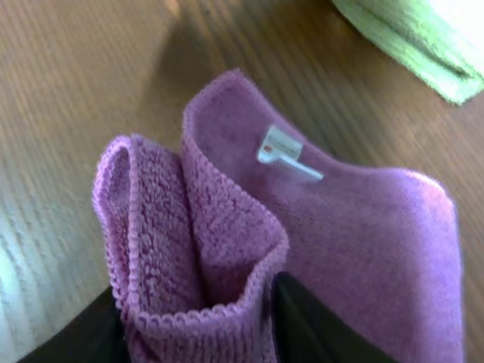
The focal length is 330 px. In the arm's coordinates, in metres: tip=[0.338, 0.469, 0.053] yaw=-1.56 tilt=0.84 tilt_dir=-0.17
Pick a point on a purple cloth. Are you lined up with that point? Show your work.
Purple cloth: at (218, 220)
Spot straight below the gripper: (199, 300)
Error right in the picture ≈ 0.005 m
Error up in the picture ≈ 0.023 m
Picture right, in the arm's axes = (cos(yaw), sin(yaw)) = (cos(-1.56), sin(-1.56)) = (0.011, -1.000)
Picture up, in the arm's axes = (-sin(yaw), cos(yaw)) = (1.000, 0.011)
Move = error right × picture right + error up × picture up = 0.005 × (0.011, -1.000) + 0.023 × (1.000, 0.011) = (0.023, -0.005) m
New position = tip + move = (0.338, 0.469) + (0.023, -0.005) = (0.361, 0.464) m
Distance to move = √(0.023² + (-0.005)²) = 0.024 m
Lined up (within 0.02 m)? 0.024 ≥ 0.02, so no
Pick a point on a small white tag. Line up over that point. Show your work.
Small white tag: at (269, 151)
Spot straight below the gripper: (199, 300)
Error right in the picture ≈ 0.039 m
Error up in the picture ≈ 0.067 m
Picture right, in the arm's axes = (cos(yaw), sin(yaw)) = (cos(-1.56), sin(-1.56)) = (0.011, -1.000)
Picture up, in the arm's axes = (-sin(yaw), cos(yaw)) = (1.000, 0.011)
Move = error right × picture right + error up × picture up = 0.039 × (0.011, -1.000) + 0.067 × (1.000, 0.011) = (0.067, -0.038) m
New position = tip + move = (0.338, 0.469) + (0.067, -0.038) = (0.405, 0.431) m
Distance to move = √(0.067² + (-0.038)²) = 0.077 m
Lined up before the move (within 0.02 m)? 0.077 ≥ 0.02, so no
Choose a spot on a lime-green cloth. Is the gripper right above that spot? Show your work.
Lime-green cloth: at (444, 35)
Spot straight below the gripper: (199, 300)
Error right in the picture ≈ 0.154 m
Error up in the picture ≈ 0.152 m
Picture right, in the arm's axes = (cos(yaw), sin(yaw)) = (cos(-1.56), sin(-1.56)) = (0.011, -1.000)
Picture up, in the arm's axes = (-sin(yaw), cos(yaw)) = (1.000, 0.011)
Move = error right × picture right + error up × picture up = 0.154 × (0.011, -1.000) + 0.152 × (1.000, 0.011) = (0.154, -0.152) m
New position = tip + move = (0.338, 0.469) + (0.154, -0.152) = (0.492, 0.317) m
Distance to move = √(0.154² + (-0.152)²) = 0.216 m
Lined up (within 0.02 m)? 0.216 ≥ 0.02, so no
